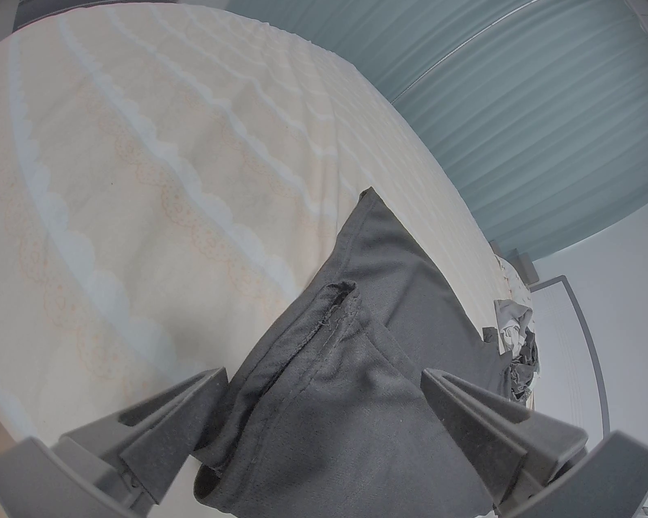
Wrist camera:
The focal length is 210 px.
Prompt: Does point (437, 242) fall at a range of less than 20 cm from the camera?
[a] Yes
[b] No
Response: [b] No

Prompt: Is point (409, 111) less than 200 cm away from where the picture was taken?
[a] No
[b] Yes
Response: [b] Yes

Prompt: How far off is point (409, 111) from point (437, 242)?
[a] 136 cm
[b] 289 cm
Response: [a] 136 cm

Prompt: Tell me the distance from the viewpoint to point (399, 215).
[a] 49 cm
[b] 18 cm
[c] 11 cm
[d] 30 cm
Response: [d] 30 cm

